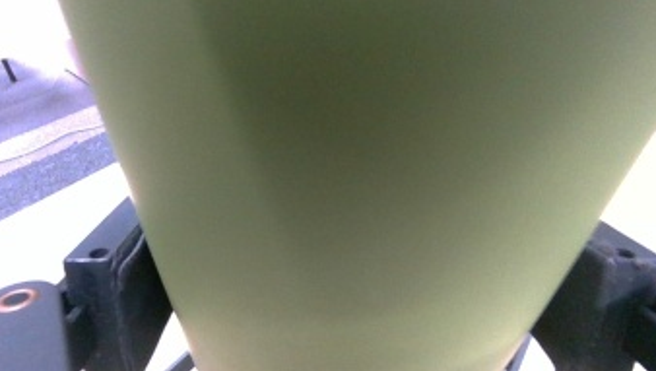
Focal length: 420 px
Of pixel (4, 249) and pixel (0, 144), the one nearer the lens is pixel (4, 249).
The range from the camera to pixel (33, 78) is 1.8 metres.
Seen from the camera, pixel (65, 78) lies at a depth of 1.8 metres.
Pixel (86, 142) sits 1.5 metres from the camera.
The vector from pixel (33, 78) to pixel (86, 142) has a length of 0.7 metres.
